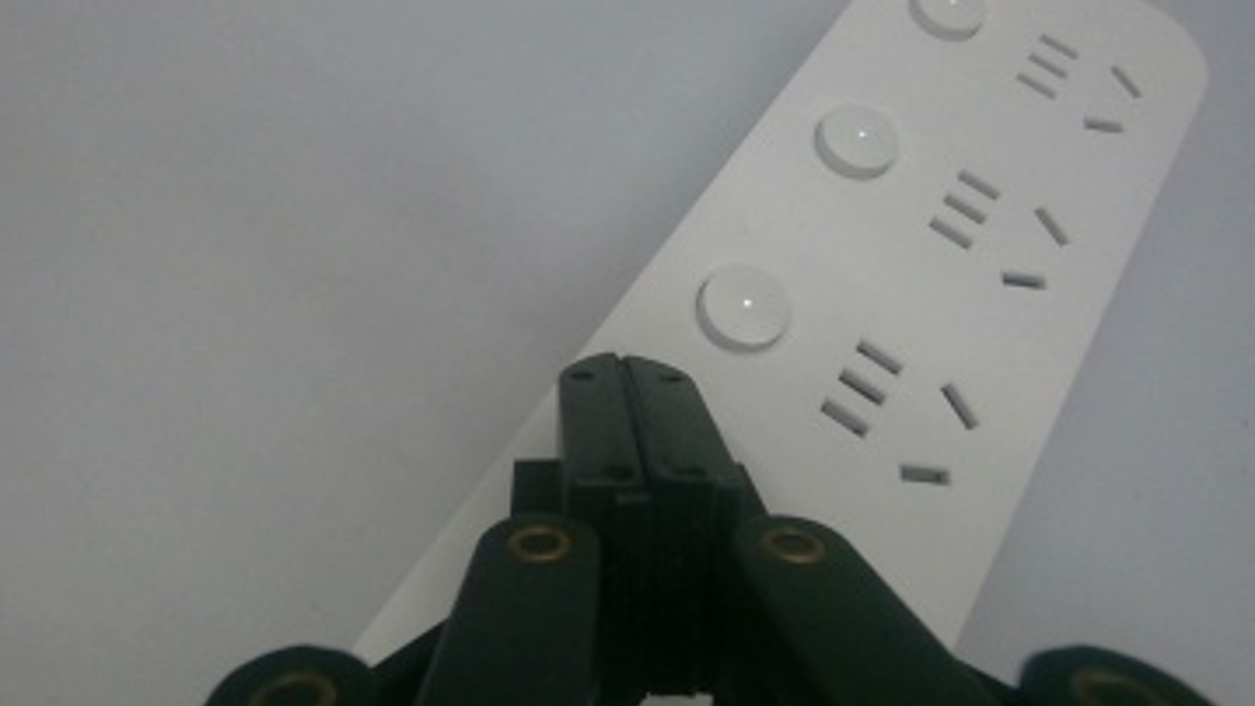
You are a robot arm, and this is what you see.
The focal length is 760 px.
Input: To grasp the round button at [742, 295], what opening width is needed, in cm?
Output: I'd say 1.5 centimetres.
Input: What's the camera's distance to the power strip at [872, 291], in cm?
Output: Depth: 13.0 centimetres.
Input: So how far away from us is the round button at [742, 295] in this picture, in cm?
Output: 12.7 centimetres from the camera.
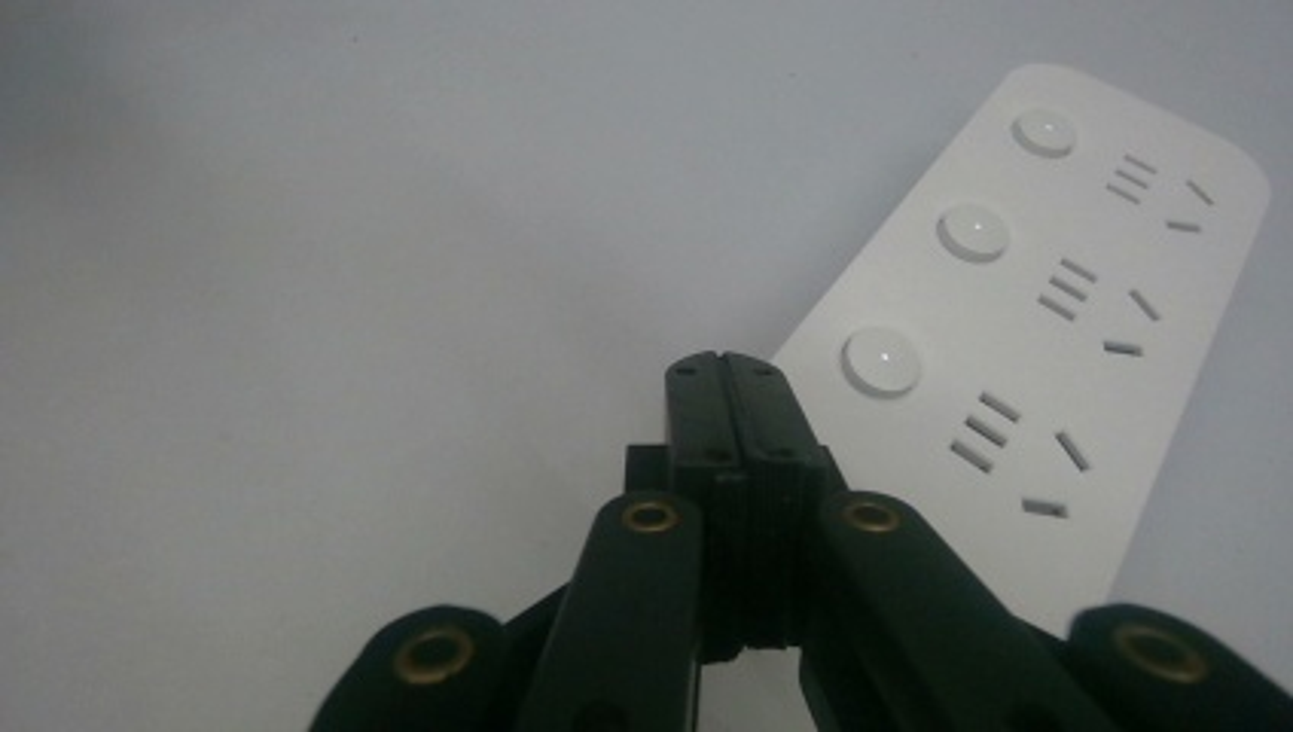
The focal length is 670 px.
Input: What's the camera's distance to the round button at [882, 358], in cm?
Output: Depth: 13.0 centimetres.
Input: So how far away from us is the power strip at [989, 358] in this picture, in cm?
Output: 13.3 centimetres from the camera.
